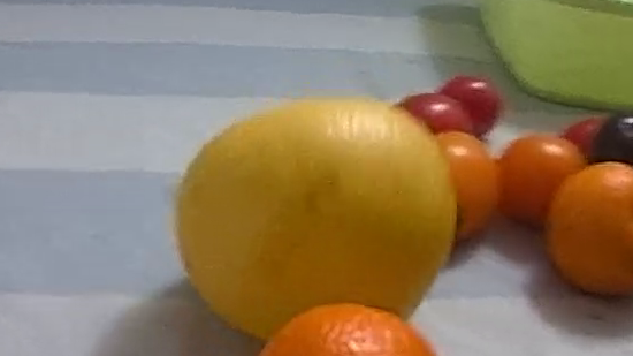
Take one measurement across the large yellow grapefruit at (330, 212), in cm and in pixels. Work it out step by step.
Actual size: about 6.9 cm
Opposite edges: (174, 236), (455, 193)
Size in the image = sqrt((455 - 174)^2 + (236 - 193)^2) = 284 px
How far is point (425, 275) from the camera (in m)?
0.205
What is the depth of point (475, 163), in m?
0.262
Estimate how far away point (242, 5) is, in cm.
44.9
